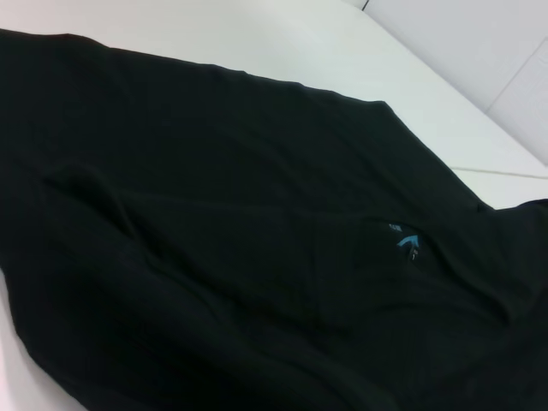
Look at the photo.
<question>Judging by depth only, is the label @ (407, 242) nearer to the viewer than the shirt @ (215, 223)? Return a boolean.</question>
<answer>False</answer>
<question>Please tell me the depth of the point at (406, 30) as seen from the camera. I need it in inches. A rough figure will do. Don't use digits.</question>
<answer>Forty-two inches.</answer>
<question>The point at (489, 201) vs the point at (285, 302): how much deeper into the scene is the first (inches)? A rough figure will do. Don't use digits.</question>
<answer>Twelve inches.</answer>
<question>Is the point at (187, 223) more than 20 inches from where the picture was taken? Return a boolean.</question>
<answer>False</answer>
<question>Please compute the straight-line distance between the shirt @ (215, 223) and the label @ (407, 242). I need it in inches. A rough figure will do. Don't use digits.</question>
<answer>Seven inches.</answer>
